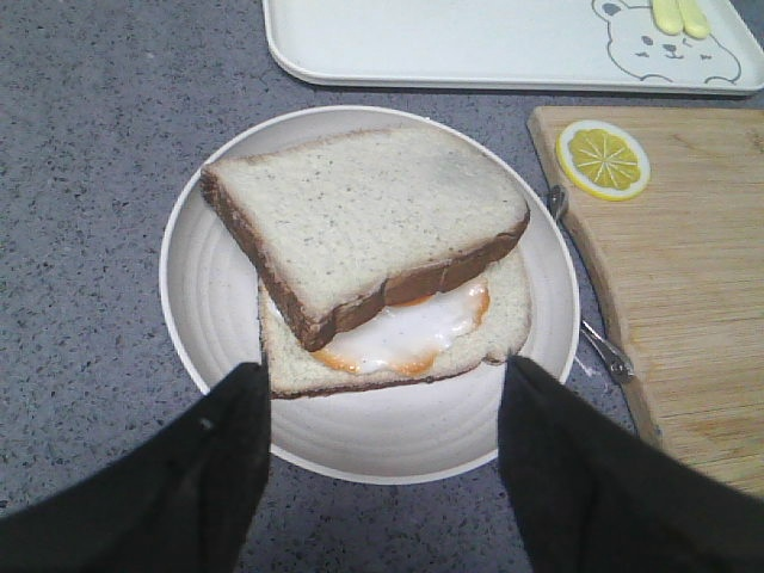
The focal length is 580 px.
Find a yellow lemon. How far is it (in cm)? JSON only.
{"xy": [601, 158], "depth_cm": 35.6}
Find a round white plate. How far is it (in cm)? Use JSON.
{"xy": [423, 432], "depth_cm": 26.3}
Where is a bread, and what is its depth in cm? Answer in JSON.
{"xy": [353, 223], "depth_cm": 26.3}
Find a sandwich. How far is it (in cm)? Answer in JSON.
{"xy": [380, 235], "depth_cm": 26.0}
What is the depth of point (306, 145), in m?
0.300
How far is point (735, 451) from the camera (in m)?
0.281
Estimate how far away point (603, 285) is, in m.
0.318
